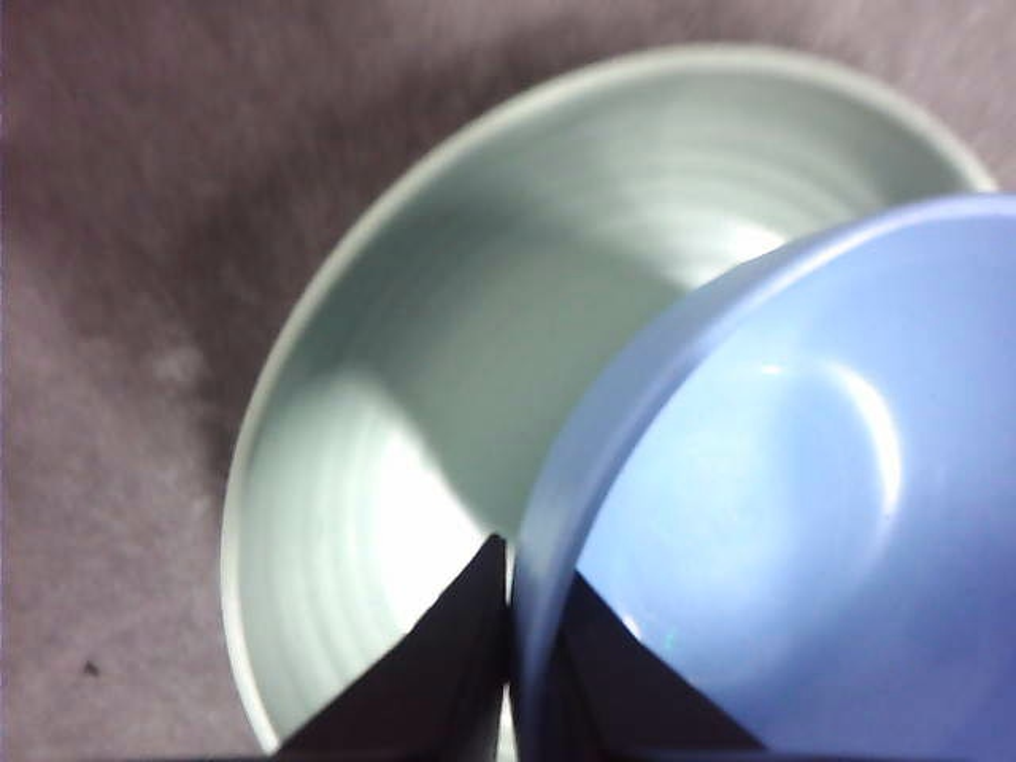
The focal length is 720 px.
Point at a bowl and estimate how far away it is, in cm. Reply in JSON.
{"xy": [438, 350], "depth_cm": 15.5}
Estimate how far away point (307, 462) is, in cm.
14.2
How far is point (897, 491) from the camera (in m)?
0.165
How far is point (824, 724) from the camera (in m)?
0.164
